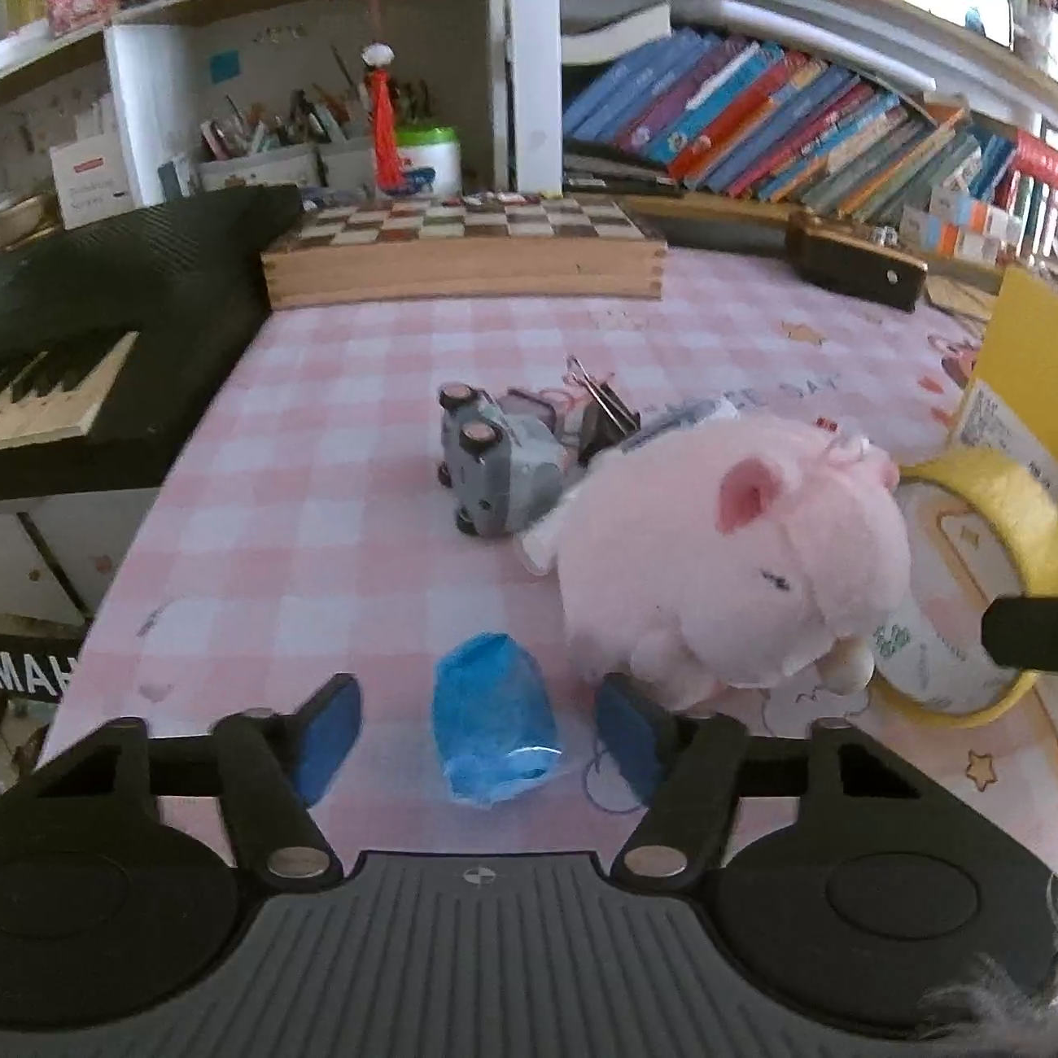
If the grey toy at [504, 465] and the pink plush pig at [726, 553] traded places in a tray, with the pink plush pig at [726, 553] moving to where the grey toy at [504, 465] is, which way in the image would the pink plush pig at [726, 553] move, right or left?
left
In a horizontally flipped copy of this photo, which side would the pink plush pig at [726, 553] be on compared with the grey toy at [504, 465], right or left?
left
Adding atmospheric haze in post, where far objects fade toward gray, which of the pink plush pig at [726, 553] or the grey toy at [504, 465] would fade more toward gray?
the grey toy
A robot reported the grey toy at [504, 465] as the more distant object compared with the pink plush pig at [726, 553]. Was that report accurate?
yes
